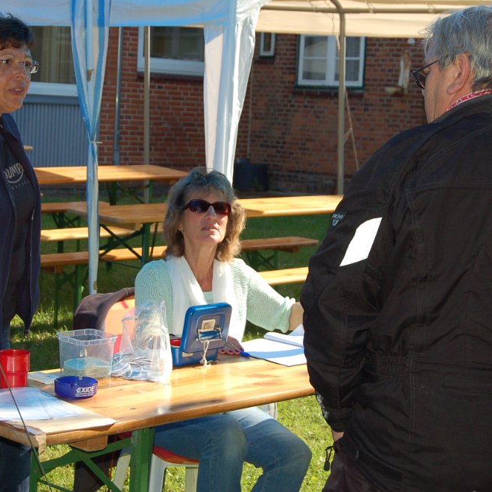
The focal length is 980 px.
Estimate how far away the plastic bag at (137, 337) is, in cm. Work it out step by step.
Opposite edges: (149, 303), (149, 381)
True span ≈ 25.8 cm
Apparent span = 381 - 303 = 78 px
Distance = focal length × true span / apparent span = 980 × 25.8 / 78 = 324.2 cm
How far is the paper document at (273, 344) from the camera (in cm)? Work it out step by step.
Opposite edges: (242, 354), (303, 343)
True span ≈ 23.6 cm
Apparent span = √((303 - 242)² + (354 - 343)²) = 62 px
Distance = focal length × true span / apparent span = 980 × 23.6 / 62 = 373.0 cm
